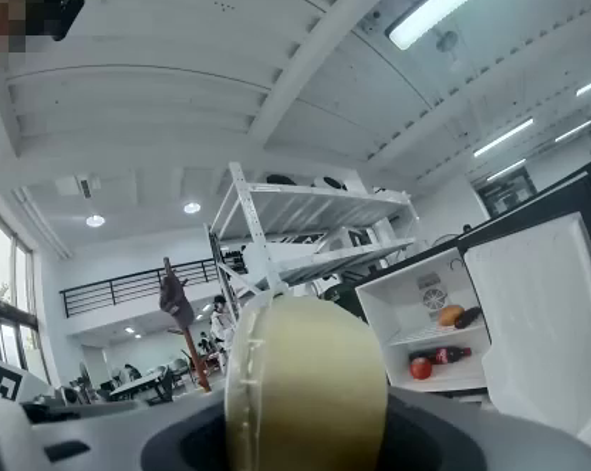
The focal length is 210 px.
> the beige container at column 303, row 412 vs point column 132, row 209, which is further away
Point column 132, row 209
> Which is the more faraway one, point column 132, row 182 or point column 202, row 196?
Point column 202, row 196
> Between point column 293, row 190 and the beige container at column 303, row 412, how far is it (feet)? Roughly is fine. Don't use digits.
Four feet
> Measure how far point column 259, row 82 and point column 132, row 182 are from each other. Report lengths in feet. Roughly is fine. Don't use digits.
Nine feet
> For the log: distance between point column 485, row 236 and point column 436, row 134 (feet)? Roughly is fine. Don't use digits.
Eleven feet
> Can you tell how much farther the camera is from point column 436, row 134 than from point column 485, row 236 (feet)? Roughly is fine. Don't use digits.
Eight feet
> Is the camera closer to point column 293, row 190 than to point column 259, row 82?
Yes
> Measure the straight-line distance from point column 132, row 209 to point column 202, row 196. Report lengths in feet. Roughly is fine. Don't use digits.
Four feet
